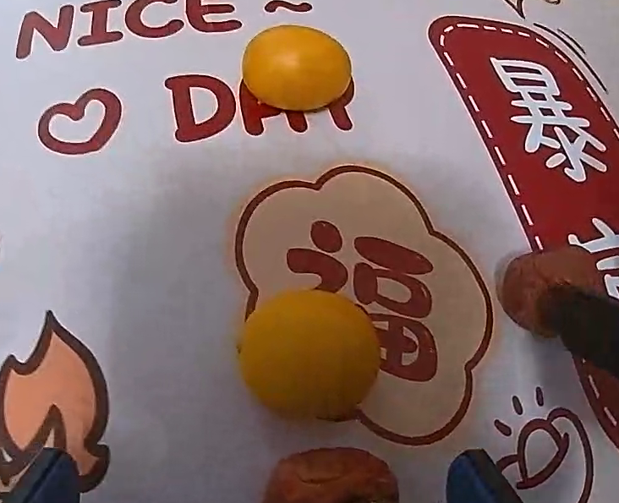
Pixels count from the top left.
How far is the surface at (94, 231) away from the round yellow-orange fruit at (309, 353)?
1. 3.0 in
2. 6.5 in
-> 1
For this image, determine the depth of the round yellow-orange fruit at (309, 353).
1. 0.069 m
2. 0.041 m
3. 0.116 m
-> 3
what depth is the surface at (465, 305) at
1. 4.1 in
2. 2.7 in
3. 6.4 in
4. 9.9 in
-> 3
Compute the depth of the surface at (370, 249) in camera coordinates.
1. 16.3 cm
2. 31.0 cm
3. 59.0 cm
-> 1
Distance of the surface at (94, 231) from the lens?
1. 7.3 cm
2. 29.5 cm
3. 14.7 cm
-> 3
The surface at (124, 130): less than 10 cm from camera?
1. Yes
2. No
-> 2
